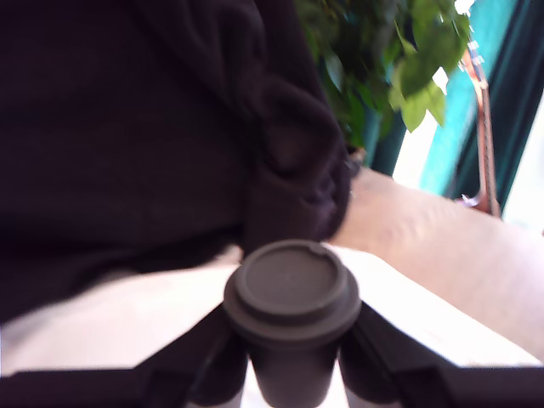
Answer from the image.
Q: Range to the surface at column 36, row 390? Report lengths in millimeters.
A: 55
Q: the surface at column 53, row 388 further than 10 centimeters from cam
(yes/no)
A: no
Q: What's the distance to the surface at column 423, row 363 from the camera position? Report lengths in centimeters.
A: 7.7
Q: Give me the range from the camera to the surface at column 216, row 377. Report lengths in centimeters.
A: 8.7
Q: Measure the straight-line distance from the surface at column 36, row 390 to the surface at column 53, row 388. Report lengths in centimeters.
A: 0.2
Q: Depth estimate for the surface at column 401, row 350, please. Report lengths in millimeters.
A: 84
